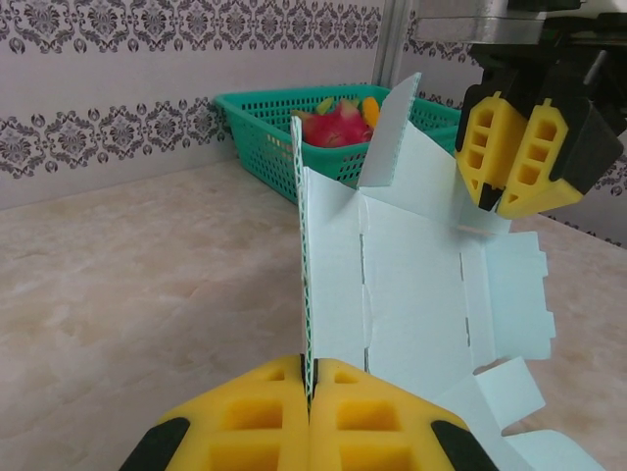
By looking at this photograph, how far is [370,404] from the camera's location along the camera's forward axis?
70 mm

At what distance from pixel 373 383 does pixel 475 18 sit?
14.6 cm

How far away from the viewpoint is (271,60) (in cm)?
60.6

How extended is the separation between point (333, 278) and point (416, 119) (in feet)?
2.025

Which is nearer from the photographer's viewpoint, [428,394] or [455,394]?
[428,394]

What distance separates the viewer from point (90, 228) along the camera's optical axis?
435 millimetres

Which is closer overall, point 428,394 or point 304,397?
point 304,397

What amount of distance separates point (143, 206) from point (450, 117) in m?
0.491

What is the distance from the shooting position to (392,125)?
0.449 feet

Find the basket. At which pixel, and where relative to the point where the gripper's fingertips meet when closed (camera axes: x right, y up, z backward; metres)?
[265, 123], offset (-0.052, 0.176, -0.378)

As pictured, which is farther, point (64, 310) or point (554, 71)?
point (64, 310)

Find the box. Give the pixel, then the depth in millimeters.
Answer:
[411, 285], 186 millimeters

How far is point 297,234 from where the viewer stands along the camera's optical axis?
46.5cm

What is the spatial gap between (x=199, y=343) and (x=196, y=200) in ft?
0.811

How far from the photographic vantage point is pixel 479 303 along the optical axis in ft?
0.913

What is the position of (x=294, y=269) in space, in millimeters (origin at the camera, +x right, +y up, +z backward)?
(-13, -32, -406)

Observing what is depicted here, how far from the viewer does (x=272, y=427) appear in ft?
0.236

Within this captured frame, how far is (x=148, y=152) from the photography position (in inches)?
21.20

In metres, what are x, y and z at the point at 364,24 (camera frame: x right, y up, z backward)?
(0.106, 0.393, -0.701)
